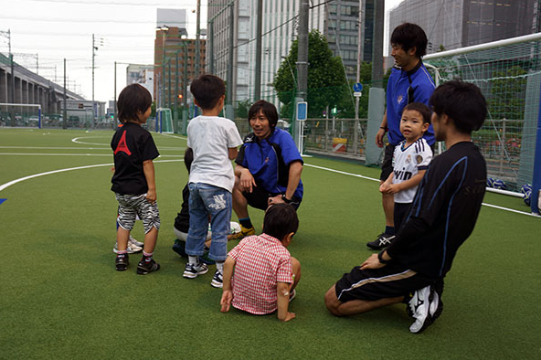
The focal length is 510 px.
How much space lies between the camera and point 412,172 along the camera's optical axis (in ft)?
12.6

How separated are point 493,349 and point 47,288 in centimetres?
265

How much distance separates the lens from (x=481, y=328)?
9.18 ft

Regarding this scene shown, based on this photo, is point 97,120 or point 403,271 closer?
point 403,271

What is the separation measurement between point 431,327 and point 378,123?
1061 centimetres

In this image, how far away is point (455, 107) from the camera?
244 centimetres

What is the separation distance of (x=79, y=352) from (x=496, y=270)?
10.1 ft

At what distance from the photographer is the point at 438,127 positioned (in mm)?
2542

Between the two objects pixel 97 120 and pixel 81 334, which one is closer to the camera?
pixel 81 334

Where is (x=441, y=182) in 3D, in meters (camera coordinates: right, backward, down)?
(0.82, -2.42, 0.01)

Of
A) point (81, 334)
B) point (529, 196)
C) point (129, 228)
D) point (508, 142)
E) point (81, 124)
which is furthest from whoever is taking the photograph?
point (81, 124)

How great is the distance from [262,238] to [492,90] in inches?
333

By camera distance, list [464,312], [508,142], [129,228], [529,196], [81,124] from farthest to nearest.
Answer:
[81,124]
[508,142]
[529,196]
[129,228]
[464,312]

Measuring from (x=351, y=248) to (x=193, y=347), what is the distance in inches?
92.6

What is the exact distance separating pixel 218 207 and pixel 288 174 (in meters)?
1.32

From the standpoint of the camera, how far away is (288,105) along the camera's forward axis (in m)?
19.6

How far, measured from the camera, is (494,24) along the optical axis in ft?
91.2

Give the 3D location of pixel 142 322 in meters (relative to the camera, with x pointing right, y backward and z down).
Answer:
(-0.69, -2.73, 0.77)

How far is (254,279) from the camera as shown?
9.28 ft

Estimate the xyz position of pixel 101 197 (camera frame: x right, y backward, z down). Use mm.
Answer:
(-2248, -6788, 238)

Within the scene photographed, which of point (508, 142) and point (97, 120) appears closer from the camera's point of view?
point (508, 142)

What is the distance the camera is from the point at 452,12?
30.3 meters

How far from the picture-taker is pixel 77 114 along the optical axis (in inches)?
3153
